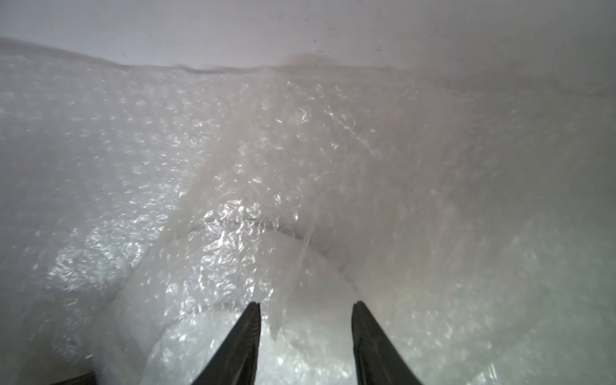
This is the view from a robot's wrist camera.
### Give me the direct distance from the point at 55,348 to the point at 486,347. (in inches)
Roughly 11.2 in

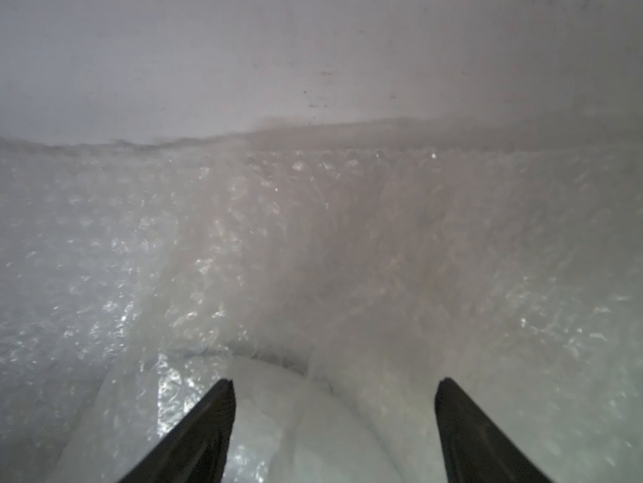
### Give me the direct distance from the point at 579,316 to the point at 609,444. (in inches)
Roughly 2.2 in

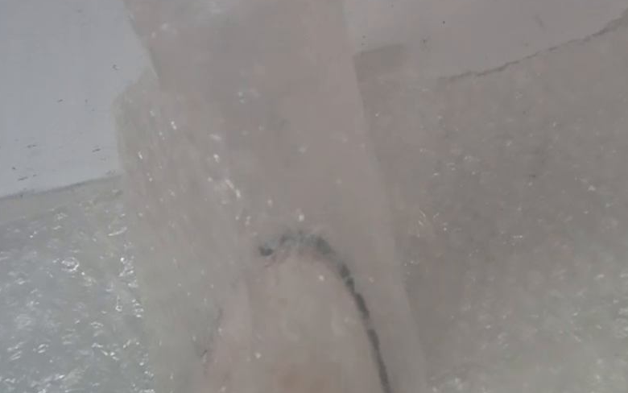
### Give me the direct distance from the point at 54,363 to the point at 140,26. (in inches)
Roughly 6.1 in

